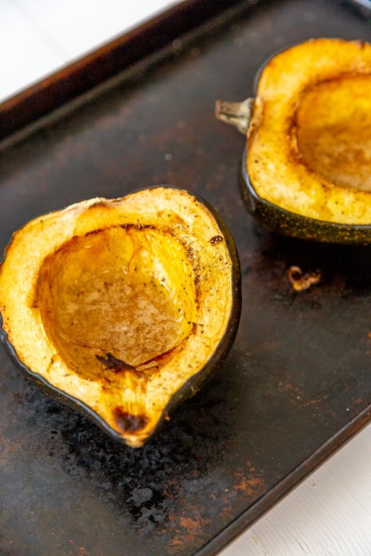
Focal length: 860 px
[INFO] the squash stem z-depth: 49 cm
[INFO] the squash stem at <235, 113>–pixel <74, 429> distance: 20 cm
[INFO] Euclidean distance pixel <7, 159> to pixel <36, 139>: 2 cm
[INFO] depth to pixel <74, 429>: 46 cm
